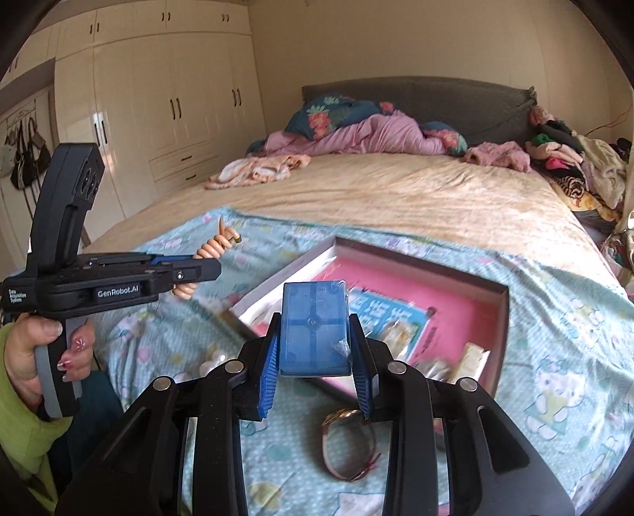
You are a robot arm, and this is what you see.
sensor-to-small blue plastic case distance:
10 cm.
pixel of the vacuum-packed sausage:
Vacuum-packed sausage not visible.
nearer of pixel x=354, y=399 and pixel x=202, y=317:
Pixel x=354, y=399.
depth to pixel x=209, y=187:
111 cm.
